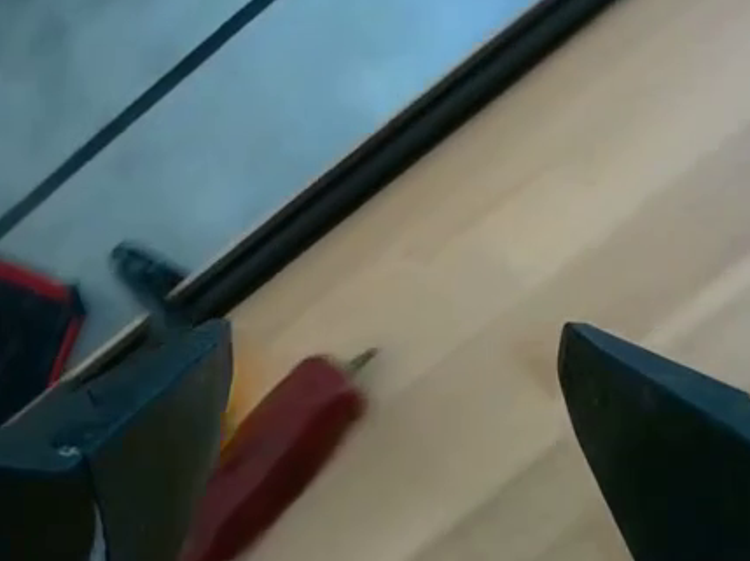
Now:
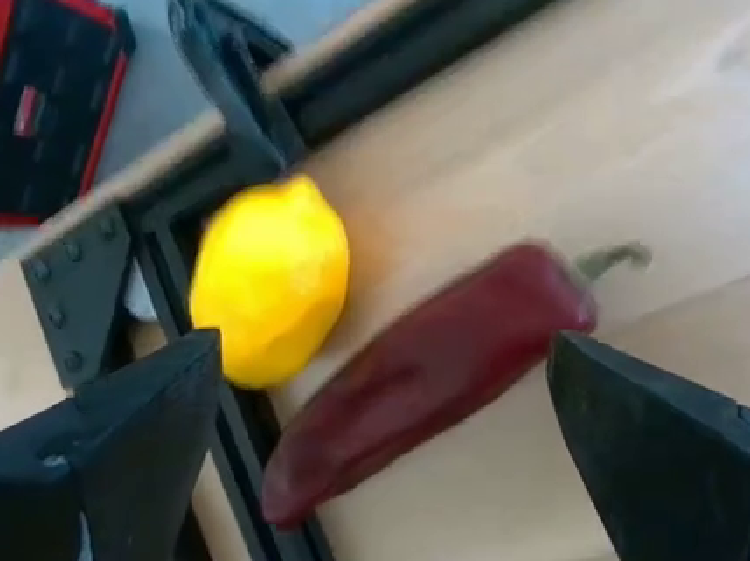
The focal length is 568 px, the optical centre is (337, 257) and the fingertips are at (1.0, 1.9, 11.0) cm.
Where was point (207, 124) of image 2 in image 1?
[131, 327]
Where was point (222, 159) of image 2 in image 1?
[146, 343]
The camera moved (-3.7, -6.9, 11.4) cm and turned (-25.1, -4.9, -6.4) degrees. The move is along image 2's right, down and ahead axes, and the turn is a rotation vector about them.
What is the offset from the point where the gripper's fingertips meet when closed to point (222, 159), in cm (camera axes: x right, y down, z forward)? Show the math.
Same point in image 1: (146, 343)
Lens distortion: small
Without the rotation = (146, 343) rotated by (25.1, 4.9, 6.4) degrees = (199, 70)
Shift in y = 70 − 159 = -89 px
Pixels from centre = 70 − 257 = -187 px
Depth = (focal length × move down − pixels from centre × move ahead) ÷ shift = (568 × (-6.9) − (-187) × 11.4) ÷ (-89) = (-3919.2 − (-2131.8)) ÷ (-89) = -1787.4 ÷ (-89) = 20.1 cm
Right of the camera = (x − centre x) × depth ÷ focal length = (222 − 337) × 20.1 ÷ 568 = -4.1 cm
Down from the camera = (y − centre y) × depth ÷ focal length = (159 − 257) × 20.1 ÷ 568 = -3.5 cm
Offset = (right, down, depth) − fingertips = (-4.1, -3.5, 20.1) − (1.0, 1.9, 11.0) = (-5.1, -5.4, 9.1) cm
Between the fingers? no
